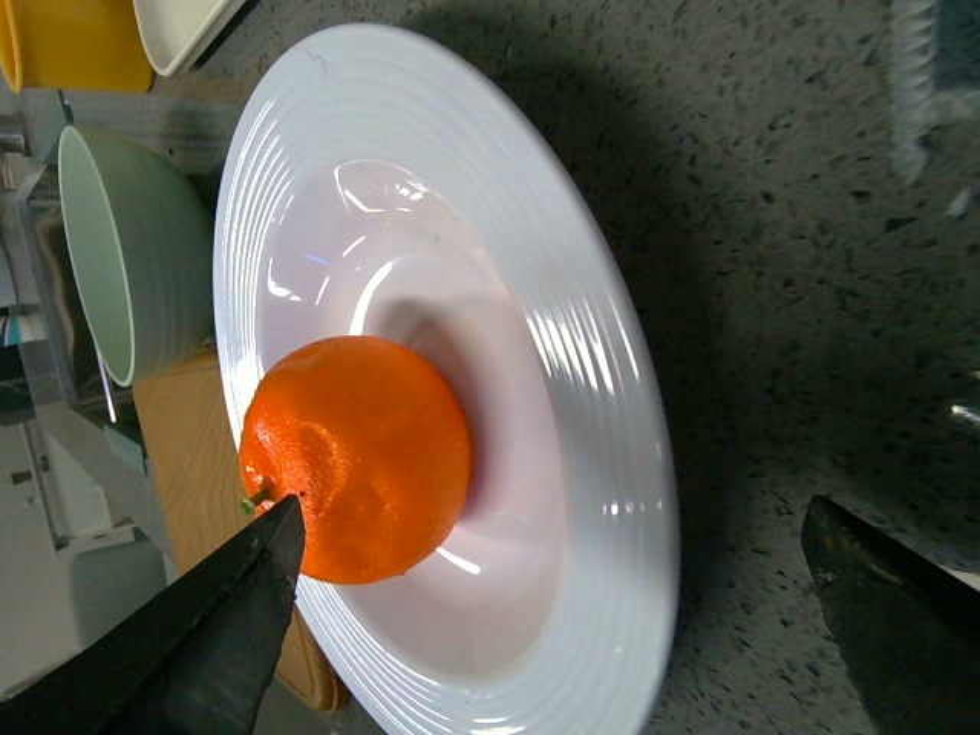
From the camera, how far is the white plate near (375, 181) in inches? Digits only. 6.9
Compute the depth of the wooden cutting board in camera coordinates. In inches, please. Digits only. 16.6
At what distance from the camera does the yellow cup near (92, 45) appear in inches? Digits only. 13.1
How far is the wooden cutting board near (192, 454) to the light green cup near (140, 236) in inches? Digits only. 7.7
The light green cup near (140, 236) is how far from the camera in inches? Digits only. 10.8
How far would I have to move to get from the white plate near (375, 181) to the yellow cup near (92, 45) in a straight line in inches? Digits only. 10.8
